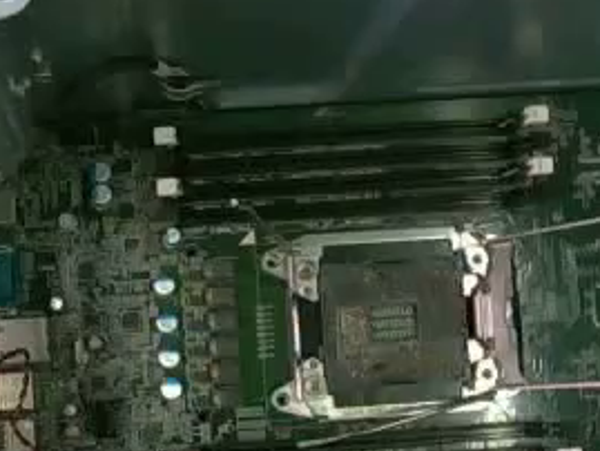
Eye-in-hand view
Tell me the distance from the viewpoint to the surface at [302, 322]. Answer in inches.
14.3 inches
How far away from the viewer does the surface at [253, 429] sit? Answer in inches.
13.9 inches
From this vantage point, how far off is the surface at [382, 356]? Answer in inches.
14.4 inches
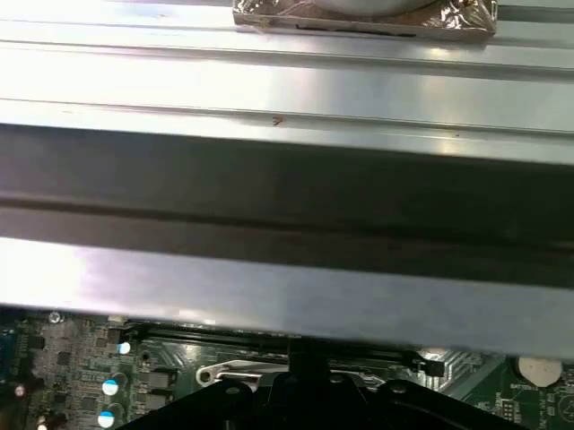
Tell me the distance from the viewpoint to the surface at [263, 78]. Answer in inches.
8.7 inches
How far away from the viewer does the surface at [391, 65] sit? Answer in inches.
8.7 inches
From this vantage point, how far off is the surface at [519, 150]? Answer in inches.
8.3 inches
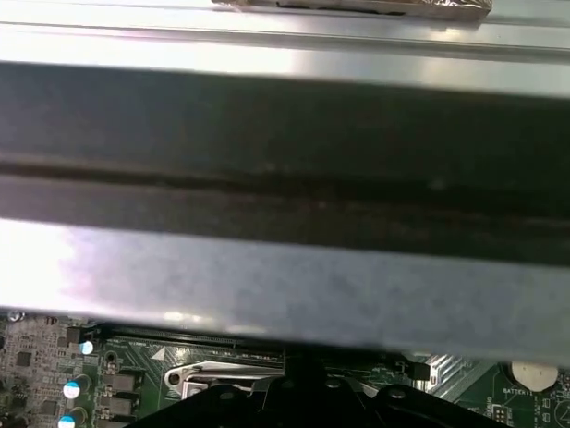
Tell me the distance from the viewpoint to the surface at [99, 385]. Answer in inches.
6.8 inches
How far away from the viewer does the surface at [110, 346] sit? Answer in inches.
6.9 inches
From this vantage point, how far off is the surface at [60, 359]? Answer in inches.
6.9 inches
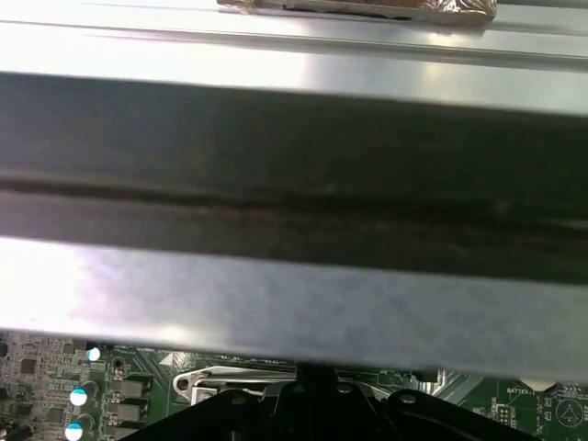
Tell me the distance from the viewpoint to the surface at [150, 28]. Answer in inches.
8.3 inches
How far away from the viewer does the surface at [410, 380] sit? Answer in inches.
6.7 inches
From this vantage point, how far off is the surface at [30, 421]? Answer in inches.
6.7 inches
